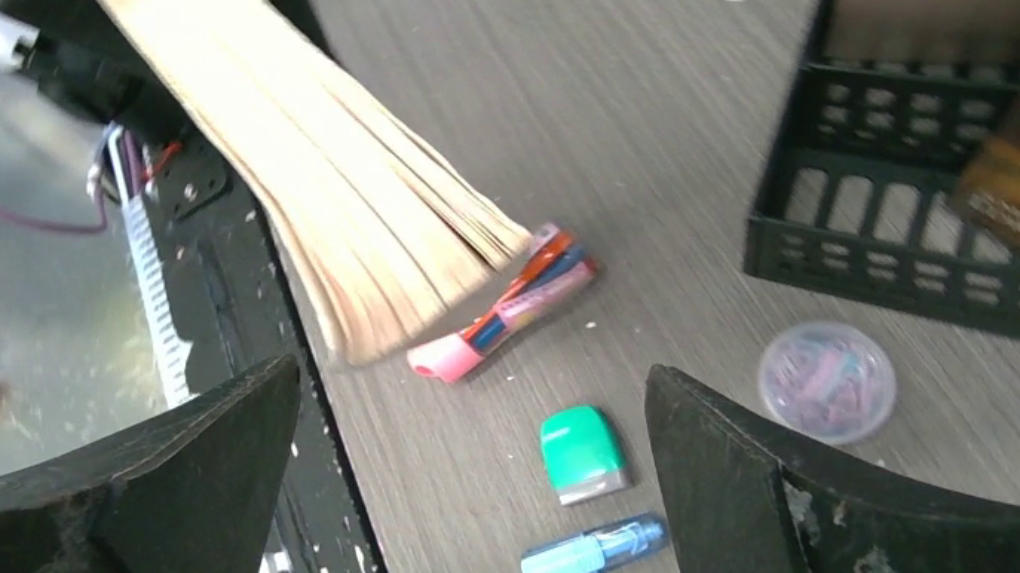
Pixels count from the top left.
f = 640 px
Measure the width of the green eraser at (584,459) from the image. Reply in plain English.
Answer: The green eraser at (584,459): about 4.4 cm.
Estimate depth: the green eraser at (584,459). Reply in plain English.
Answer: 37.0 cm.
